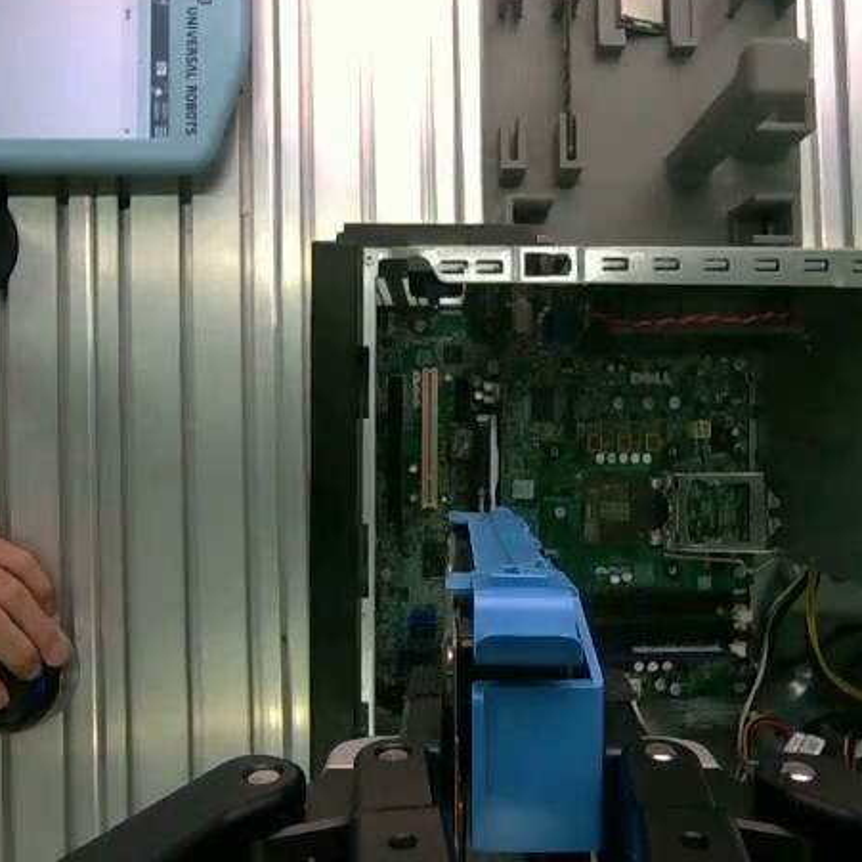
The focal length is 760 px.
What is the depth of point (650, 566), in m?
0.474
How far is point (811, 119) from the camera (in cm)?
46.1
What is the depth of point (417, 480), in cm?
46.7
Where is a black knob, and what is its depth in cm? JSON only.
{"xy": [6, 713], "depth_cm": 43.5}
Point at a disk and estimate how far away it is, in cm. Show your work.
Position in the image: (528, 710)
Edge pixels: (471, 686), (602, 675)
Size in pixels = √((602 − 471)² + (686 − 675)²) = 131 px
Actual size ≈ 2.2 cm
Depth = focal length × actual size / size in pixels = 760 × 2.2 / 131 = 12.8 cm
